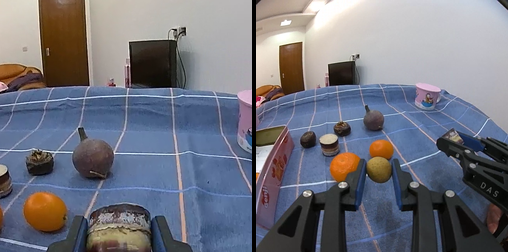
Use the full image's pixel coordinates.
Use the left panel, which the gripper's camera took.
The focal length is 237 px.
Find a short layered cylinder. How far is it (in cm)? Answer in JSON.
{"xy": [118, 245], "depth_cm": 9.9}
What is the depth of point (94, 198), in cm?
24.2
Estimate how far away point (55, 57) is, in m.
4.073
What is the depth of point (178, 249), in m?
0.091
